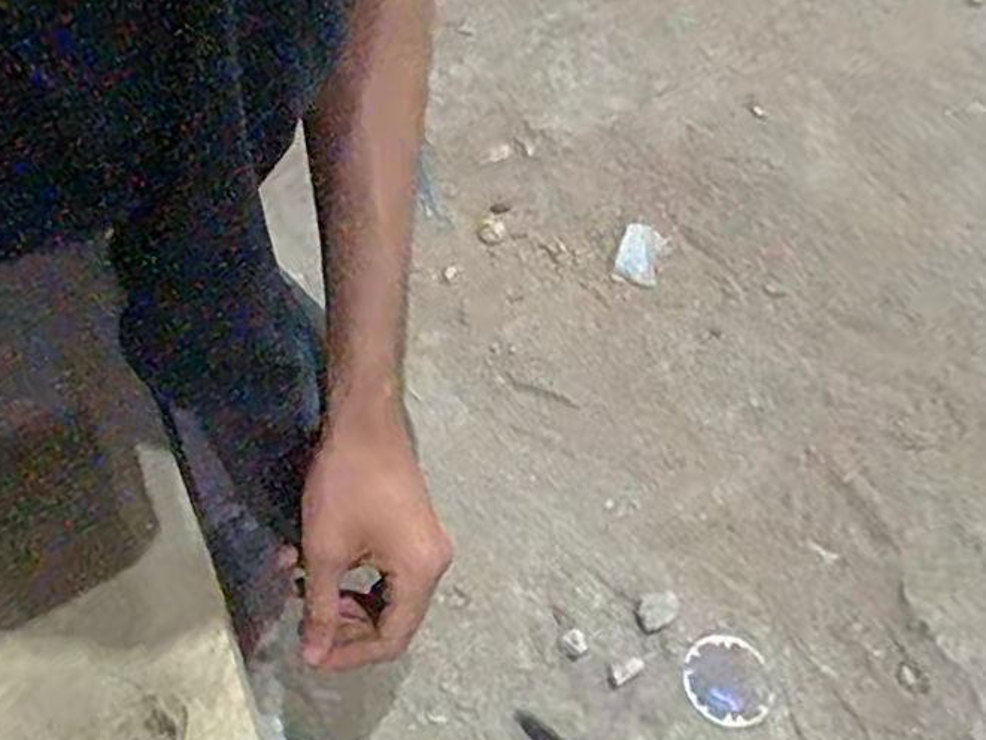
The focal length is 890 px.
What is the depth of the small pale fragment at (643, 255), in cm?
71.8
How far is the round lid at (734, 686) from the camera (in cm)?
55.9
